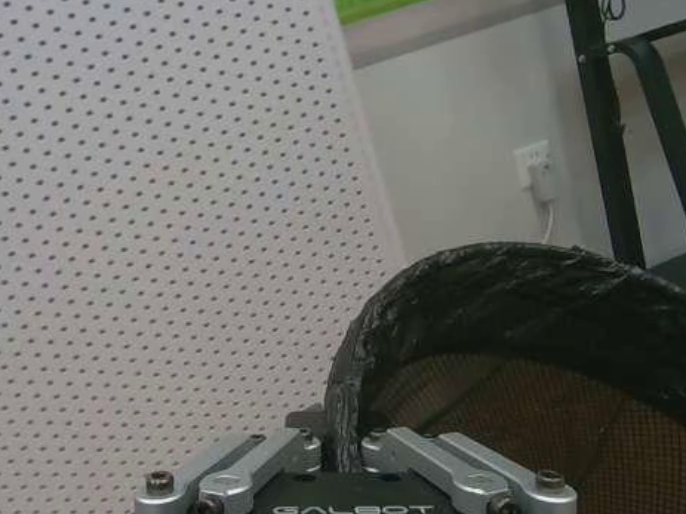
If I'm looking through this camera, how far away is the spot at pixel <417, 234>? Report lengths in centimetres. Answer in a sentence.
The camera sees the spot at pixel <417, 234> at a depth of 125.7 centimetres.
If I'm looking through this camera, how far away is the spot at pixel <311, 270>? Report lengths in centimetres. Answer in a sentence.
The camera sees the spot at pixel <311, 270> at a depth of 64.7 centimetres.
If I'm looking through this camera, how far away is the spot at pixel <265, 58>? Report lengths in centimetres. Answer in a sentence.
The camera sees the spot at pixel <265, 58> at a depth of 60.6 centimetres.
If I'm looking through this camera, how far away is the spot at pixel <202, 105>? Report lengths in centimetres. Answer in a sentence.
The camera sees the spot at pixel <202, 105> at a depth of 59.2 centimetres.
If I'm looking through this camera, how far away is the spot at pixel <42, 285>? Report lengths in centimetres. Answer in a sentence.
The camera sees the spot at pixel <42, 285> at a depth of 56.5 centimetres.
